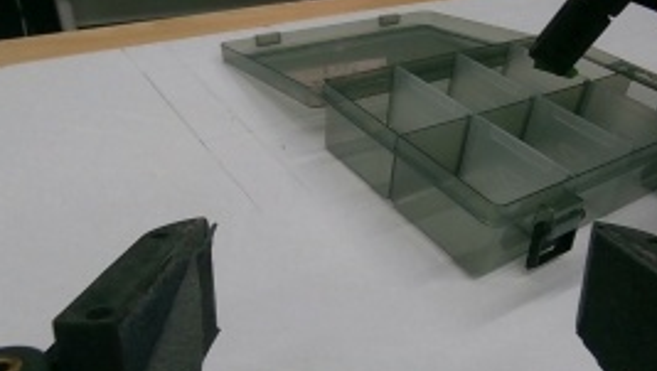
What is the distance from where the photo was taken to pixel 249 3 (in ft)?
5.809

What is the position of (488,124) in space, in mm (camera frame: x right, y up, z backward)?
(78, 30, -262)

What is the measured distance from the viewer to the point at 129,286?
7.3 centimetres

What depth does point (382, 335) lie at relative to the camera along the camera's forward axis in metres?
0.205

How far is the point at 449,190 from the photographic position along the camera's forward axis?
0.732ft

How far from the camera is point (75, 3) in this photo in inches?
61.89

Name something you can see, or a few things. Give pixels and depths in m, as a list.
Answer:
- box (463,212): 0.232 m

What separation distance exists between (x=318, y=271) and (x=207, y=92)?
0.182m

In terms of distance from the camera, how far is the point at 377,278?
230mm

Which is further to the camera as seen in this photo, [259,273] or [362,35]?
[362,35]

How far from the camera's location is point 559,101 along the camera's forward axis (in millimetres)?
307

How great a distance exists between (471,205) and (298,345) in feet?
0.289

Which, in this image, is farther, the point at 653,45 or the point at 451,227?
the point at 653,45

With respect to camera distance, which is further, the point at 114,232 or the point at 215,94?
the point at 215,94

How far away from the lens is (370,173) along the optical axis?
0.928 ft

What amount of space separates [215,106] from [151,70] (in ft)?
0.236

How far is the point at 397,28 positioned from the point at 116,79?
0.232 m

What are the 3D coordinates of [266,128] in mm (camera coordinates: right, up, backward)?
(-37, 34, -329)
